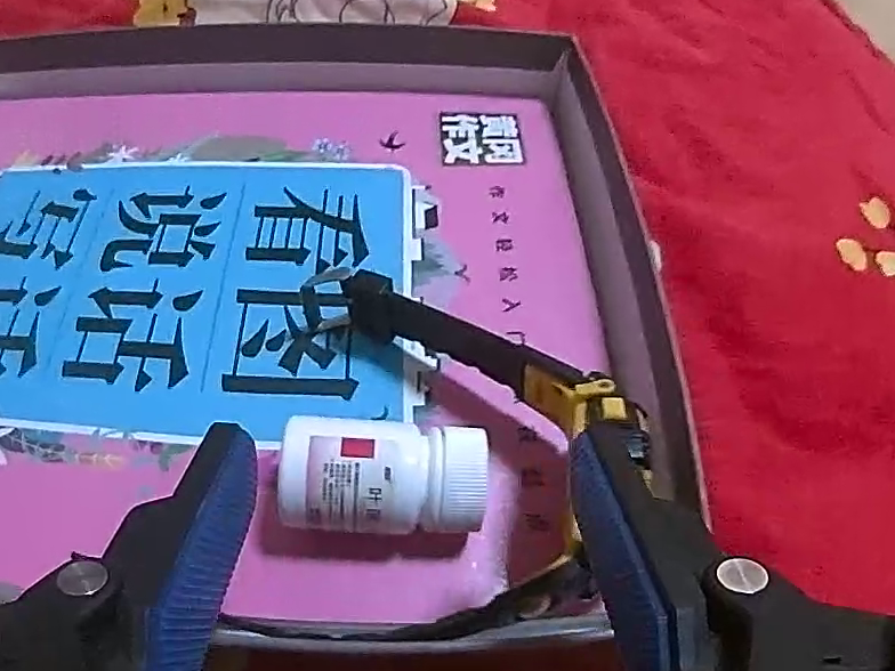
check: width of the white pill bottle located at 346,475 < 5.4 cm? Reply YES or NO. YES
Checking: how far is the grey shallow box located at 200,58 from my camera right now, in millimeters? 280 mm
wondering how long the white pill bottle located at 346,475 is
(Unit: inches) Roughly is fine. 2 in
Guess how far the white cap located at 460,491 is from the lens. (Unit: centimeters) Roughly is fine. 15 cm
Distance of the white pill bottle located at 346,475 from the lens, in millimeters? 146 mm
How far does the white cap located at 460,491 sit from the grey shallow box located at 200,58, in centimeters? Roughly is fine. 21 cm
